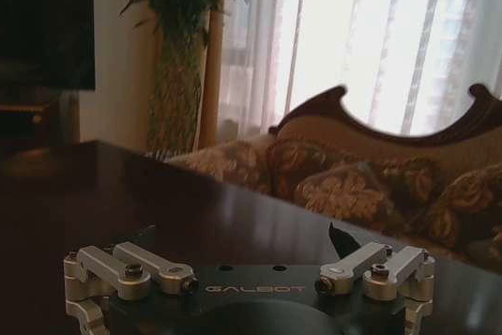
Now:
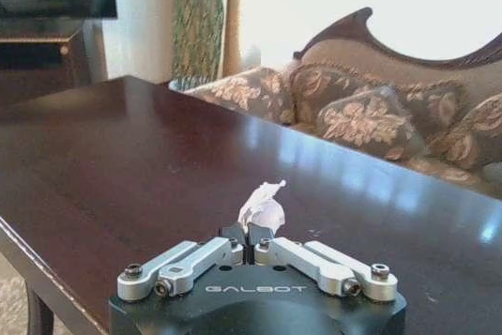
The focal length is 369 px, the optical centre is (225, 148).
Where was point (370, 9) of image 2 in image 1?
[343, 88]
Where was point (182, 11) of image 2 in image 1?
[160, 86]
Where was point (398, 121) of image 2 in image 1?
[377, 196]
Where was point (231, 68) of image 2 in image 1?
[206, 142]
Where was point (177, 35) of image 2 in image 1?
[154, 108]
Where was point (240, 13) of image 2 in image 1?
[217, 91]
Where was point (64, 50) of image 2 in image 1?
[37, 118]
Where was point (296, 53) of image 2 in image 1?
[271, 129]
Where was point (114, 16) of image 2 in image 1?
[92, 88]
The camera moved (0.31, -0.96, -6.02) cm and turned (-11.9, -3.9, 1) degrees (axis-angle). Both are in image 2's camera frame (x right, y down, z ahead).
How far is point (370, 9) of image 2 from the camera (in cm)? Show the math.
Match in image 1: (343, 88)
Lens distortion: small
Without the rotation = (343, 88) rotated by (11.9, 3.9, -1) degrees = (378, 0)
Parallax in y = 0 - 9 = -9 px, too small to triangulate
Depth: about 168.4 cm
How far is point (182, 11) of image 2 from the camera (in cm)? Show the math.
Match in image 1: (160, 86)
Lens distortion: small
Without the rotation = (160, 86) rotated by (11.9, 3.9, -1) degrees = (181, 5)
Parallax in y = 5 - 11 = -6 px, too small to triangulate
Depth: about 214.9 cm
